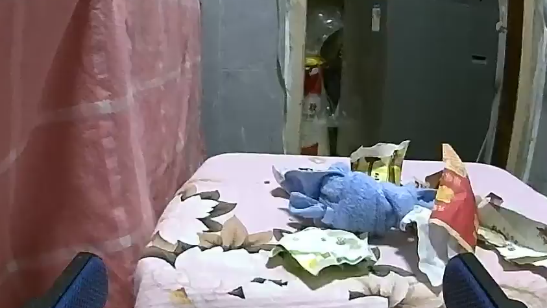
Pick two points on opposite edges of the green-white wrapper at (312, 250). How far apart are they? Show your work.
Real span ≈ 7.7 cm
Edge pixels: (276, 247), (377, 258)
Apparent span = √((377 - 276)² + (258 - 247)²) = 102 px
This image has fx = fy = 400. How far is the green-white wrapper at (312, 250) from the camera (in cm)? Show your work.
Depth = focal length · real span / apparent span = 400 · 7.7 / 102 = 30.2 cm
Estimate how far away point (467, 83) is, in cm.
136.8
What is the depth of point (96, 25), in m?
0.260
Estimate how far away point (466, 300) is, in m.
0.091
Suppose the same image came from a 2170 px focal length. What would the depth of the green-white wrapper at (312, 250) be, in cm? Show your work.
Depth = focal length · real span / apparent span = 2170 · 7.7 / 102 = 163.8 cm
